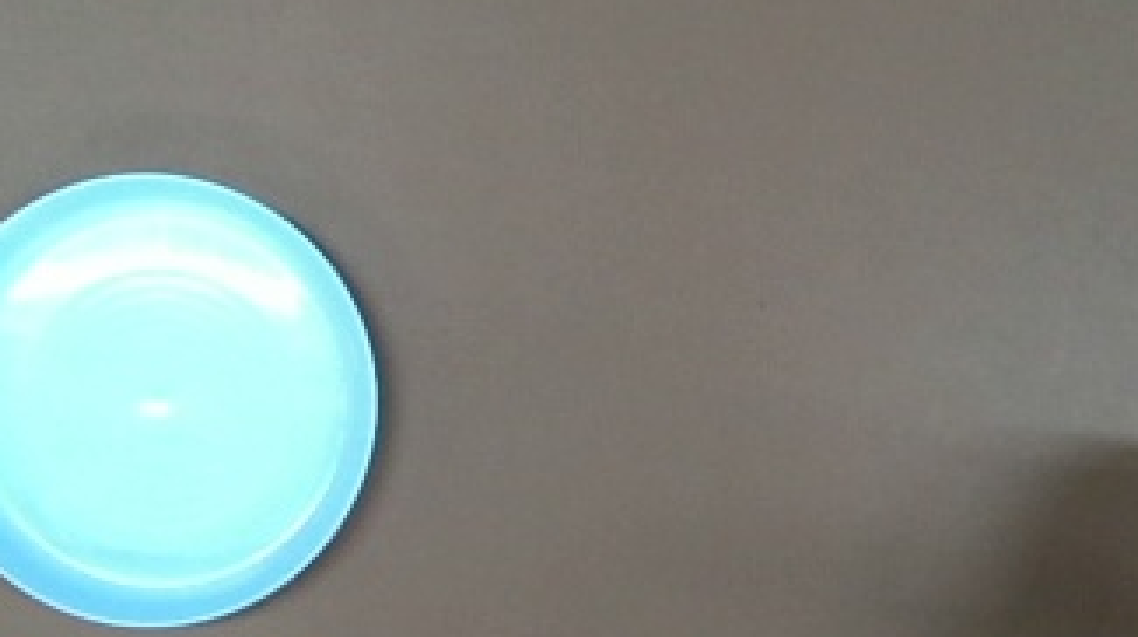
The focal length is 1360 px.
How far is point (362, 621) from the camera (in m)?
0.579
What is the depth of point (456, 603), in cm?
58.1
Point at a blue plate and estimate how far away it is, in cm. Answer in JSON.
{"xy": [145, 390], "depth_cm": 56.3}
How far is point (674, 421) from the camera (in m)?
0.585
